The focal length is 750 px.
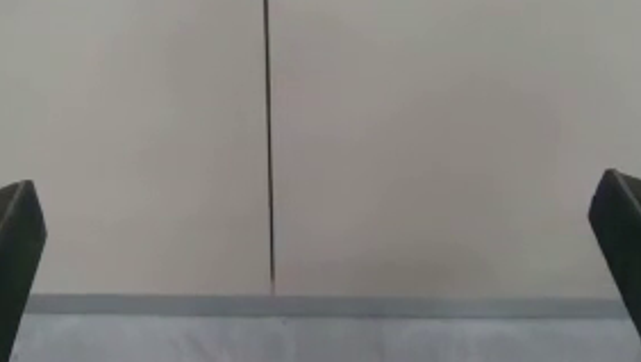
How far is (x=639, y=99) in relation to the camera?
574 millimetres

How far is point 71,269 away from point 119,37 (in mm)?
261

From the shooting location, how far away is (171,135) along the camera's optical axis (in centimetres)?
56.7

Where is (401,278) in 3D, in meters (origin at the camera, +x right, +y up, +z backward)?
(0.074, -0.093, -0.710)

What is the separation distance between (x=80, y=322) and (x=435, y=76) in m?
0.469

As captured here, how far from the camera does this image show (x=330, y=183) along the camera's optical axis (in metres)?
0.615

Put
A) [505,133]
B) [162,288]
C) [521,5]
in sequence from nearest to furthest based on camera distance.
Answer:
[521,5] < [505,133] < [162,288]

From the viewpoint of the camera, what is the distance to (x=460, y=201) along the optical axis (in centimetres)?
64.1

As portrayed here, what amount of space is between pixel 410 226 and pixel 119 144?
10.17 inches

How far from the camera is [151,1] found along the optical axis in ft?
1.594

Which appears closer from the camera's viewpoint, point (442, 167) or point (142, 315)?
point (442, 167)

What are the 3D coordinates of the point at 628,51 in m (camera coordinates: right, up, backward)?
(0.213, 0.089, -0.543)

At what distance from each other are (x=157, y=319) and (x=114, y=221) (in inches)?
7.83

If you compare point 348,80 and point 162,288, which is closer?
point 348,80

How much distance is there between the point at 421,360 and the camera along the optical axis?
2.575ft

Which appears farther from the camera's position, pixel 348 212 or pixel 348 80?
pixel 348 212

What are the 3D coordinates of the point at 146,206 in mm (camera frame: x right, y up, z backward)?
(-147, -21, -619)

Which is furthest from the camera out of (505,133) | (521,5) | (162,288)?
(162,288)

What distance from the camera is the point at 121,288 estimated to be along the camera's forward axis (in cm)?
69.1

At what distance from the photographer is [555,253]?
2.291 feet

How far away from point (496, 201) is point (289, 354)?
0.277 m

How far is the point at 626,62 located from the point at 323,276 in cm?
31.3

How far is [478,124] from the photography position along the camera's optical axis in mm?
582
